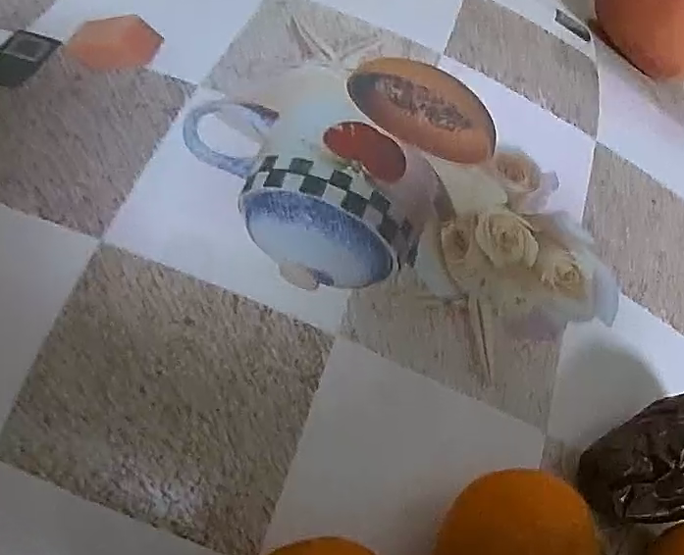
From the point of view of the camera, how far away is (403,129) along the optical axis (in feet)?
0.642

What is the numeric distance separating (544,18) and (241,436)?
9.50 inches

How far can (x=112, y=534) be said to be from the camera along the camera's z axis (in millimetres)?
117

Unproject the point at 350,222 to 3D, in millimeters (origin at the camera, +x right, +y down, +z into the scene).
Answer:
(3, -16, 173)

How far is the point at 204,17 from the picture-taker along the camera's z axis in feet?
0.643

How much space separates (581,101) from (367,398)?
0.165 metres

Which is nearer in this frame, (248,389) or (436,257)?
(248,389)

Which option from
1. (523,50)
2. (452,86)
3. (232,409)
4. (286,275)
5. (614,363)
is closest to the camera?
(232,409)

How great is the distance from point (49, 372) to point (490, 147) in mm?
156

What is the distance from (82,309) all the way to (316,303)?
6.0cm

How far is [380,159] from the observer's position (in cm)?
18.7

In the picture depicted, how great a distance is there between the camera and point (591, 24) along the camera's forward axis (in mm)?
286

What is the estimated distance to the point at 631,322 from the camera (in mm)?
192

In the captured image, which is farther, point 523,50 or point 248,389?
point 523,50

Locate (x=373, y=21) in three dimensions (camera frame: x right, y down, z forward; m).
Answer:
(0.012, -0.100, 0.217)

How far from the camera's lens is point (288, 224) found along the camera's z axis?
167 mm

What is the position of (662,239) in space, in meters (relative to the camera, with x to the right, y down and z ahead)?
(0.124, -0.021, 0.213)

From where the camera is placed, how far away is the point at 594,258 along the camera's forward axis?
0.649ft

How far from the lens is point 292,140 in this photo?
18.0 cm

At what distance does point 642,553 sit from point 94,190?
0.192 m

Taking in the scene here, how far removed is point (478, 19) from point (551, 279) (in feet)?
0.409

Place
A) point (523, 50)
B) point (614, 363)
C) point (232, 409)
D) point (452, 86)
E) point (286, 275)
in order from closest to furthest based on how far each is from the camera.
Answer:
1. point (232, 409)
2. point (286, 275)
3. point (614, 363)
4. point (452, 86)
5. point (523, 50)

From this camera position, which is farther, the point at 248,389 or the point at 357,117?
the point at 357,117
